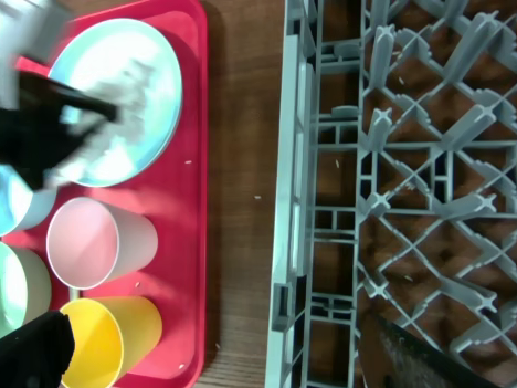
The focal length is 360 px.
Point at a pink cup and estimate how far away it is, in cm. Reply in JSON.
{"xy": [101, 238], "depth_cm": 34.7}
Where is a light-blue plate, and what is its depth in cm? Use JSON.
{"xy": [120, 42], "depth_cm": 40.2}
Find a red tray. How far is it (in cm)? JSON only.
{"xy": [162, 194], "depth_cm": 37.0}
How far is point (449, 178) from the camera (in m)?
0.264
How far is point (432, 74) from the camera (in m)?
0.288
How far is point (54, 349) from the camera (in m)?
0.086
